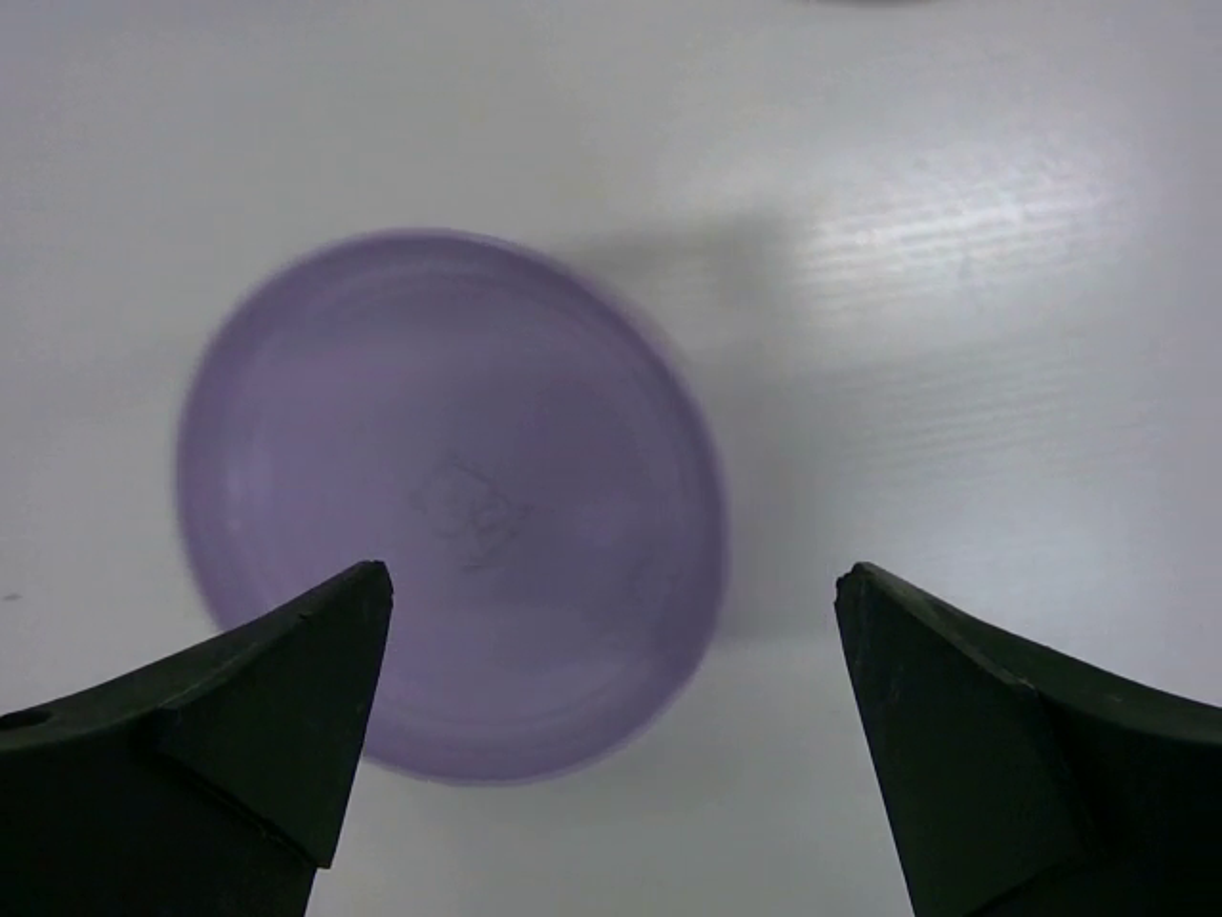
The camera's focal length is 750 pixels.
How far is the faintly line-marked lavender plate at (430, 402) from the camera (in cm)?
25.9
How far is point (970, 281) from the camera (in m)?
0.233
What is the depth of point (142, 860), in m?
0.072
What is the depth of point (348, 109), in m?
0.252
